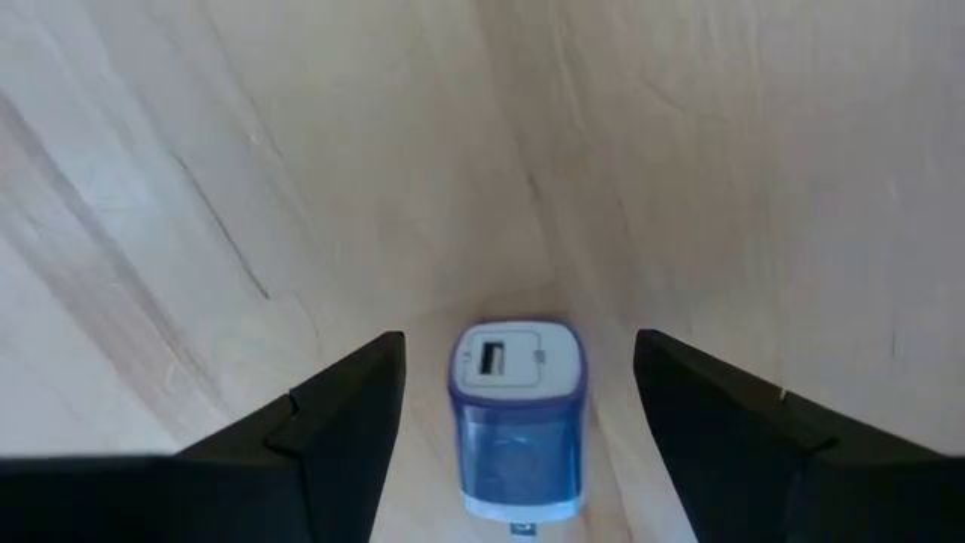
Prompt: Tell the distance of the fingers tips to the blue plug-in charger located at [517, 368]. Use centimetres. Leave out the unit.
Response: 0.8

